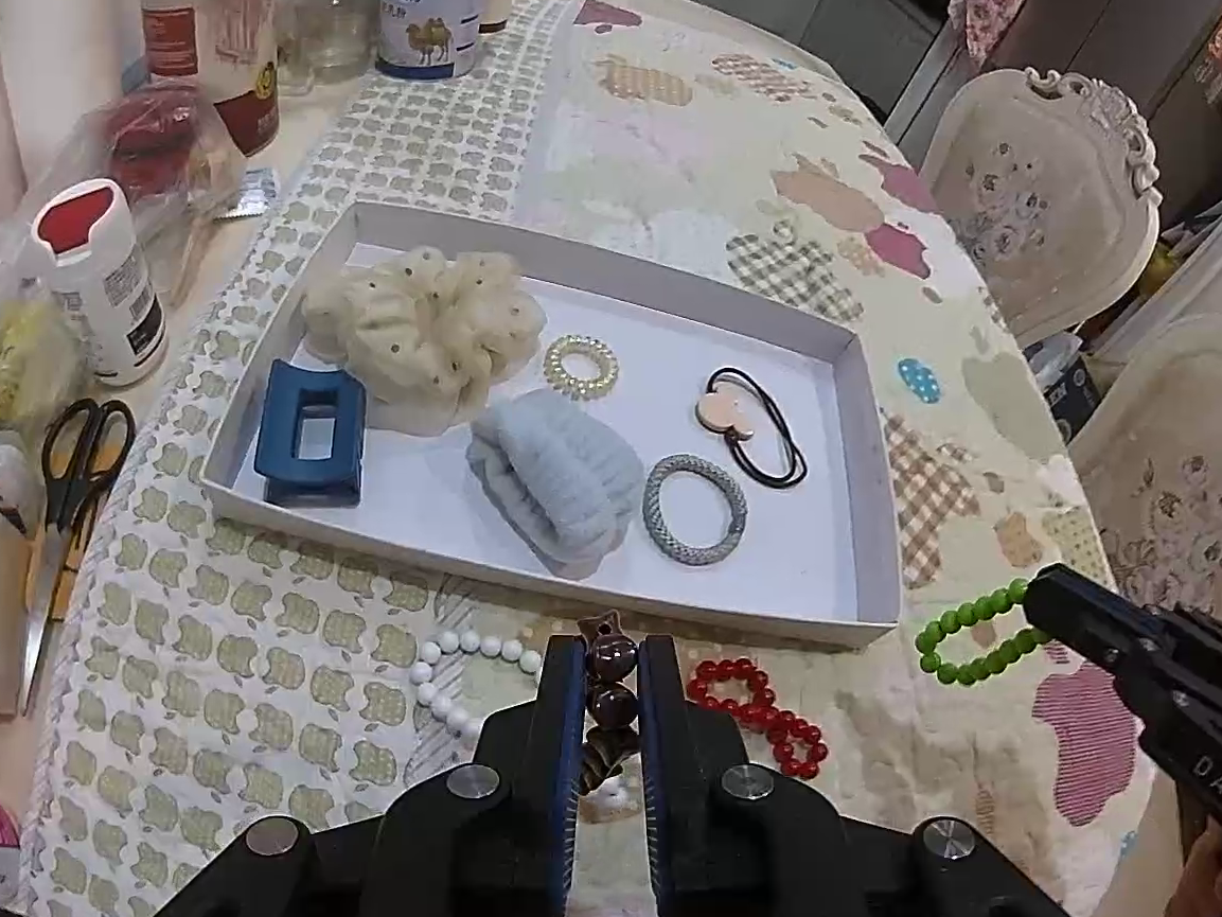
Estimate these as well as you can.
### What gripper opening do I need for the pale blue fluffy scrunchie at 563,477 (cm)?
8.3 cm

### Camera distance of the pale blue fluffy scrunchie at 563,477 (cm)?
27.8 cm

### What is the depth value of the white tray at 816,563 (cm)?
34.1 cm

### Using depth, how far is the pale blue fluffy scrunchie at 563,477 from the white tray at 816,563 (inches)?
6.0 in

